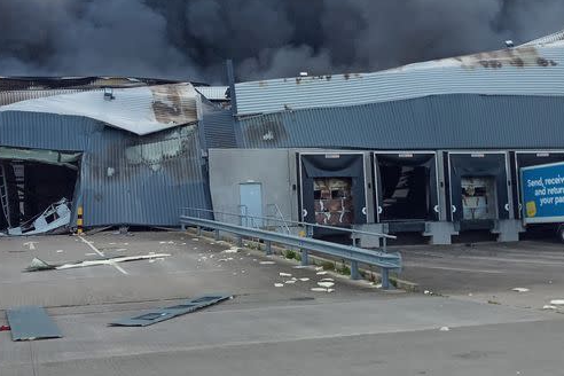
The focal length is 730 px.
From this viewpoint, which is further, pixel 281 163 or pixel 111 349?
pixel 281 163

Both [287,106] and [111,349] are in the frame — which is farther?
[287,106]

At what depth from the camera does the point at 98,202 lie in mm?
30150

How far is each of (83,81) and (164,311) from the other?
49.2m

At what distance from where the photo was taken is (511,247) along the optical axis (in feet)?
99.0

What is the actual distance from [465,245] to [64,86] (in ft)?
121

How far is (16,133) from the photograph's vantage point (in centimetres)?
3027

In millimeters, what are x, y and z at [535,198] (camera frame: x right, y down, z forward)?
(11191, 470, 32515)

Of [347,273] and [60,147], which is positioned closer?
[347,273]

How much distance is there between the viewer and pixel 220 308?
11.7m

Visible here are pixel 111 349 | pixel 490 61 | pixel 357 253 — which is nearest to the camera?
pixel 111 349

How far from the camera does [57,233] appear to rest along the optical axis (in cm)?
3001

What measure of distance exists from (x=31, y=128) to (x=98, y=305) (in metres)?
20.5

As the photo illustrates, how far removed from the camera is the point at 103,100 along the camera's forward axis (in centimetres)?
3747

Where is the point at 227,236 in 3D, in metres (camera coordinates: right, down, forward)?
(-1.89, 1.68, 25.36)

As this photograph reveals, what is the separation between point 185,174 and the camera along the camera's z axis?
31.0m

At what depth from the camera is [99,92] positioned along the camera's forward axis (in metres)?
38.7

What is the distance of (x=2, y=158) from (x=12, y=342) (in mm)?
23025

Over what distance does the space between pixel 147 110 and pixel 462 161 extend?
15.8 metres

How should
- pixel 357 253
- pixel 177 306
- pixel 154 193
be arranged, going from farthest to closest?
pixel 154 193
pixel 357 253
pixel 177 306

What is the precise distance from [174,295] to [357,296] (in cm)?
324

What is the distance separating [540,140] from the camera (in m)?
35.0

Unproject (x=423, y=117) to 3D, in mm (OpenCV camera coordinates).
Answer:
(6481, -3235, 33489)
